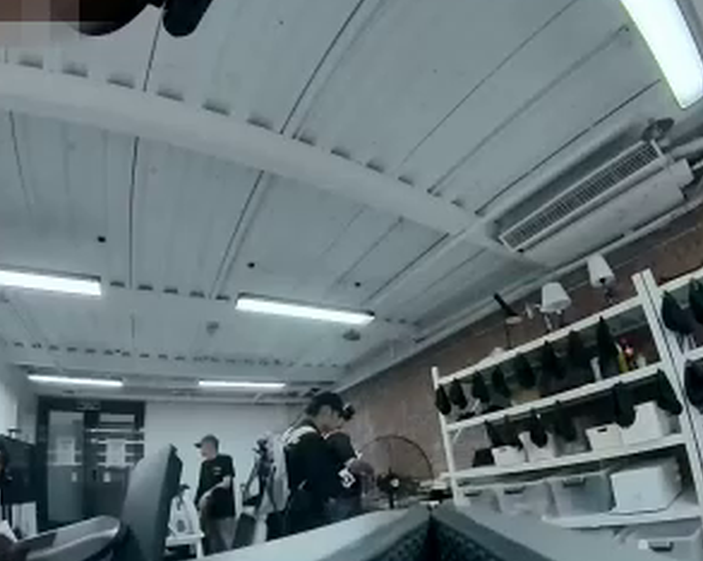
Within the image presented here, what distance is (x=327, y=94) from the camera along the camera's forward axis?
182.9cm

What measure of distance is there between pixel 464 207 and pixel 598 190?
98.4 cm

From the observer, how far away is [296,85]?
1775 millimetres

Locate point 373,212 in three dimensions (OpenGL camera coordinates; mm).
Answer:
(151, 507, -2692)

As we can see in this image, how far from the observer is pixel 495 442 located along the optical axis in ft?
8.158

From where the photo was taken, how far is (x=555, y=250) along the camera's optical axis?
2622 millimetres

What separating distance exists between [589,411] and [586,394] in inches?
14.11

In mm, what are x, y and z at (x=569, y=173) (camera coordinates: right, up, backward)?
(1494, 806, -2238)

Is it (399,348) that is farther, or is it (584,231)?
(399,348)

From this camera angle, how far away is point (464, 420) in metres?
2.935

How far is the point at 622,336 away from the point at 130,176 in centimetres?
352.7

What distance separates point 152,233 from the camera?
8.873 feet

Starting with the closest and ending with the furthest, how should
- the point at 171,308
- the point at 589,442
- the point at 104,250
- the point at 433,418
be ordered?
the point at 589,442, the point at 104,250, the point at 171,308, the point at 433,418

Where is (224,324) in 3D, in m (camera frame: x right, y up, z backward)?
(-1.471, -0.483, -4.169)

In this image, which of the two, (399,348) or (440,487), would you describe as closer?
(440,487)

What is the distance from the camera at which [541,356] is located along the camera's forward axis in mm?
2249

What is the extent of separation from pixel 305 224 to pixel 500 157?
1463 millimetres

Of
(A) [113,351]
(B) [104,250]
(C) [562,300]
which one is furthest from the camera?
(A) [113,351]

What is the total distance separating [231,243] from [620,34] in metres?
2.877

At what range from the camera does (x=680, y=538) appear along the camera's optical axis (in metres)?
1.091

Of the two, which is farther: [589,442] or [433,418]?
[433,418]

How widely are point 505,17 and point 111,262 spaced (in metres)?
3.268

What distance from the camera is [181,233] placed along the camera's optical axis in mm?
2749
